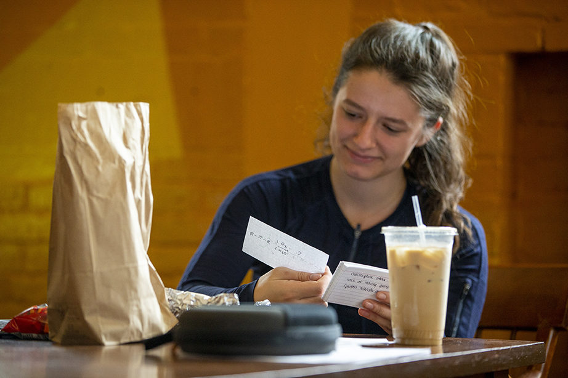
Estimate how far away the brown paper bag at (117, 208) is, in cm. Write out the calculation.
Opposite edges: (102, 101), (114, 344)
Real span ≈ 29.2 cm
Apparent span = √((114 − 102)² + (344 − 101)²) = 243 px
Focal length ≈ 1460 px
Depth = focal length × real span ÷ apparent span = 1460 × 29.2 ÷ 243 = 175.4 cm
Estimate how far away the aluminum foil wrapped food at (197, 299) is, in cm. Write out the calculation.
Opposite edges: (167, 298), (239, 304)
Real span ≈ 9.2 cm
Apparent span = √((239 − 167)² + (304 − 298)²) = 72 px
Depth = focal length × real span ÷ apparent span = 1460 × 9.2 ÷ 72 = 186.6 cm
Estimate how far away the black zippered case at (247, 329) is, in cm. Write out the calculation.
Opposite edges: (173, 330), (341, 329)
Real span ≈ 18.6 cm
Apparent span = √((341 − 173)² + (330 − 329)²) = 168 px
Depth = focal length × real span ÷ apparent span = 1460 × 18.6 ÷ 168 = 161.6 cm
